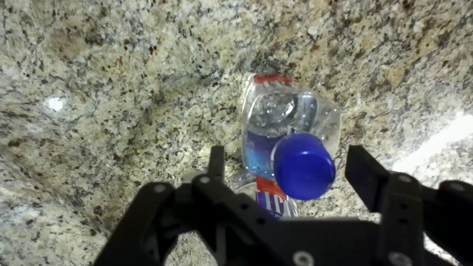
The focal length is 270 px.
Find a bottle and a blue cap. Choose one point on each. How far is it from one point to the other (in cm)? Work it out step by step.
Bottle: pixel (261, 188), depth ≈ 25.8 cm
Blue cap: pixel (303, 162), depth ≈ 13.5 cm
Offset across the image ≈ 4.0 cm
Depth offset = 25.8 - 13.5 = 12.3 cm
Distance = sqrt(offset across the image^2 + depth offset^2) = sqrt(4.0^2 + 12.3^2) = 12.9 cm
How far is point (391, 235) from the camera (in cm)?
7.7
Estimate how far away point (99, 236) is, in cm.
24.5
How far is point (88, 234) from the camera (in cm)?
23.9
